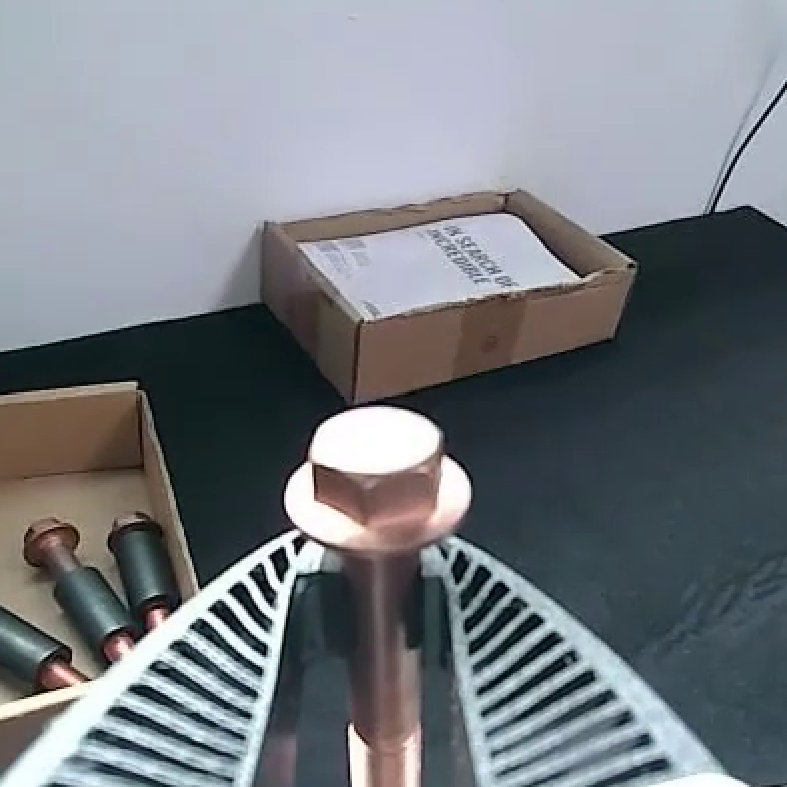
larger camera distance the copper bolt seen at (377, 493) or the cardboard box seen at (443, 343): The cardboard box.
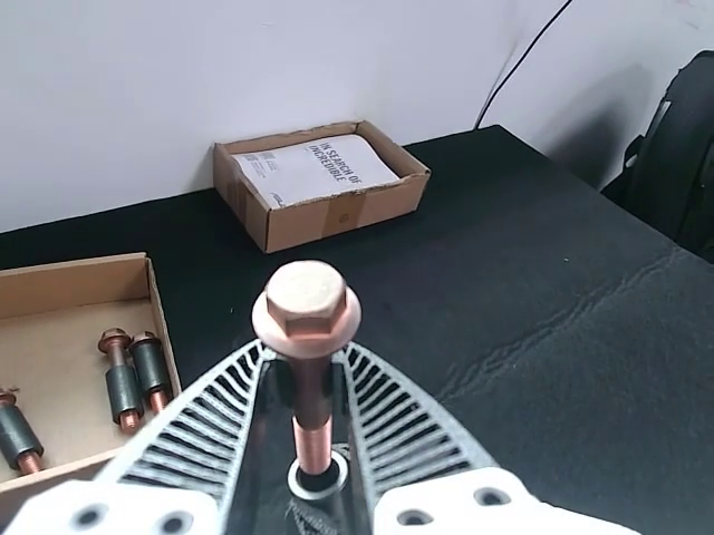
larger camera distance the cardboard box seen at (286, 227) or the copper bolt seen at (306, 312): The cardboard box.
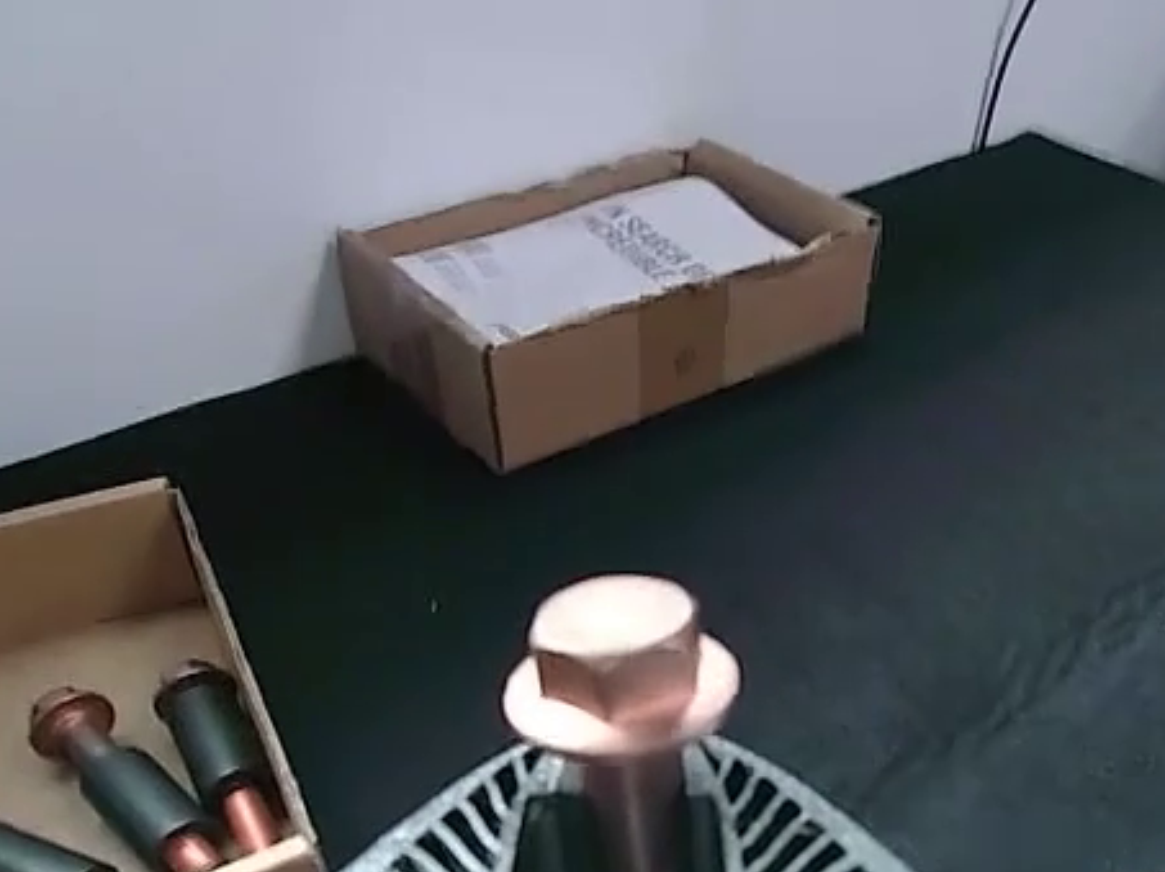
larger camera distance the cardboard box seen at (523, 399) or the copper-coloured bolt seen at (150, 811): The cardboard box.
